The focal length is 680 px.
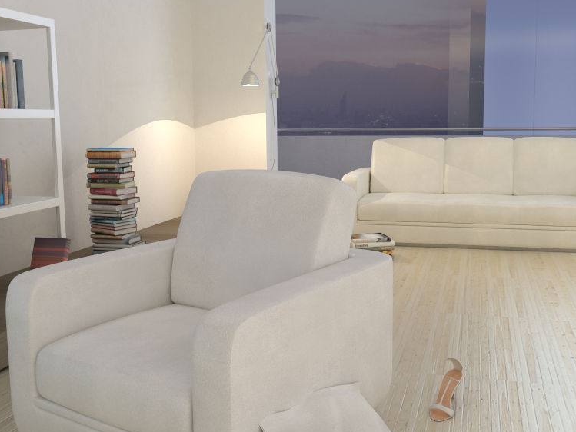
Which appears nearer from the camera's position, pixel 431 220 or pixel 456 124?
pixel 431 220

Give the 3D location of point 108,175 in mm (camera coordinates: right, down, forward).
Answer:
(-1125, -254, 4301)

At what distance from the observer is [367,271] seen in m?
2.11

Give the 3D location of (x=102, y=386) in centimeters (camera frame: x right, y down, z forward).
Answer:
(-50, 46, 186)

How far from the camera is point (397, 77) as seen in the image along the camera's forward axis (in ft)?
46.4

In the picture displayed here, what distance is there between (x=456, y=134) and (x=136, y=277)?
21.6ft

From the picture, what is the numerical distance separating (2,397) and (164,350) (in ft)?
3.41

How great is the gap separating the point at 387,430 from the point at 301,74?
11692 millimetres

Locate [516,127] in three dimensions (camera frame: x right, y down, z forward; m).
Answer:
(2.74, -1.06, 8.10)

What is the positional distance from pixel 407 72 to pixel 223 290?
12652 millimetres

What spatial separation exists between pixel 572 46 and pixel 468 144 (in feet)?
9.61

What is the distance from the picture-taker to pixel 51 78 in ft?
11.7

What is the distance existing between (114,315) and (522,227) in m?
3.76

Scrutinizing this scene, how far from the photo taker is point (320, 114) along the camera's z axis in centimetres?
1351

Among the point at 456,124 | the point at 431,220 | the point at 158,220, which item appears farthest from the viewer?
the point at 456,124

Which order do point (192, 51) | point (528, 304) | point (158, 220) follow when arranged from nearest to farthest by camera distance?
point (528, 304)
point (158, 220)
point (192, 51)

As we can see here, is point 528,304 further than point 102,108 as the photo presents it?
No

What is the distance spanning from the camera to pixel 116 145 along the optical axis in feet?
16.7

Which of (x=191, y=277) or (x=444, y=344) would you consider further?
(x=444, y=344)

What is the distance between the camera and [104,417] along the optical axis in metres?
1.88

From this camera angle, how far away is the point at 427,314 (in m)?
3.60

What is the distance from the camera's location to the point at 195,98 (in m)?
6.39

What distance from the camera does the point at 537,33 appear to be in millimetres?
7888
